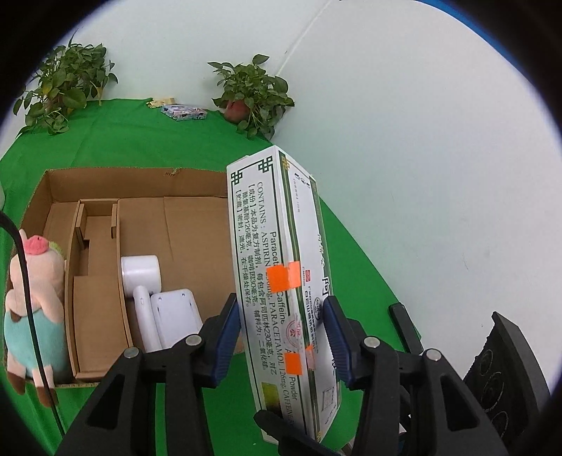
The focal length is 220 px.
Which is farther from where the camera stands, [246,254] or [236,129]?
[236,129]

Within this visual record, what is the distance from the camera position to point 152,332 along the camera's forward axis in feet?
0.687

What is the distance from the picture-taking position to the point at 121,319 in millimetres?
184

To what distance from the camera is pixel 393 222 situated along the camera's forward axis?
0.610 meters

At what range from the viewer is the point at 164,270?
12.05 inches

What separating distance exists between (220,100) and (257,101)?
29.3 cm

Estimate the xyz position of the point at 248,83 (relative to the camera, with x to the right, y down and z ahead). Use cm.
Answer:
(-15.5, -71.3, 76.2)

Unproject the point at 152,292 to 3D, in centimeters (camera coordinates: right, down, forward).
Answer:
(-17.7, 6.7, 24.8)

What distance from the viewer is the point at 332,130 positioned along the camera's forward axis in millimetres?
738

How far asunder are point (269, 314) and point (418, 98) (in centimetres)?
75.2

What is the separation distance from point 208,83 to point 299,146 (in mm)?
608

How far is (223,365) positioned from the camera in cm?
7.4

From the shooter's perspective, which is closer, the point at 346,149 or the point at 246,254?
the point at 246,254

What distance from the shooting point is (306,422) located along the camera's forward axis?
9.0cm

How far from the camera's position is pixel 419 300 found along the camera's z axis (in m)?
0.553

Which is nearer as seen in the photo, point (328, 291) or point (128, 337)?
point (328, 291)

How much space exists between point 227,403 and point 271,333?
0.224m

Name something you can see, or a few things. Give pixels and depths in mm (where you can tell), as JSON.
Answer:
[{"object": "small packet", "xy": [183, 112], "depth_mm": 706}, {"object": "open cardboard box", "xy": [183, 217], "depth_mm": 393}, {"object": "plush pig", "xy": [48, 336]}, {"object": "cardboard divider", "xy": [95, 280]}]
